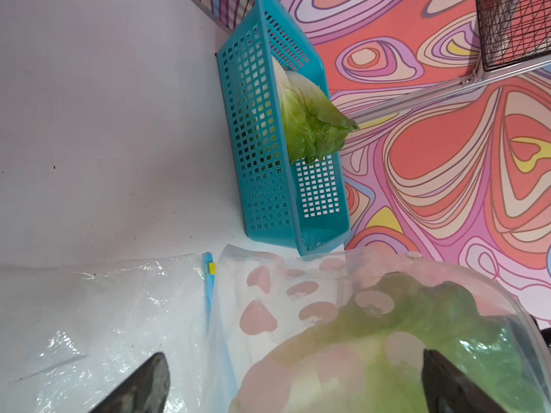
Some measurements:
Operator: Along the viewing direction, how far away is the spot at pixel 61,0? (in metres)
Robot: 0.254 metres
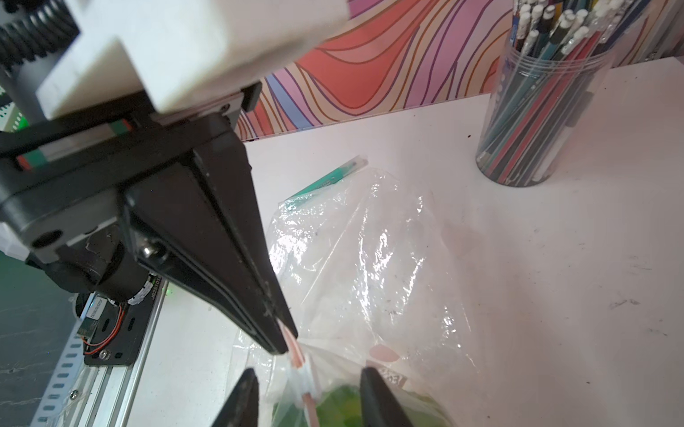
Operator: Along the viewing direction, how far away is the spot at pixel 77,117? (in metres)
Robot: 0.084 metres
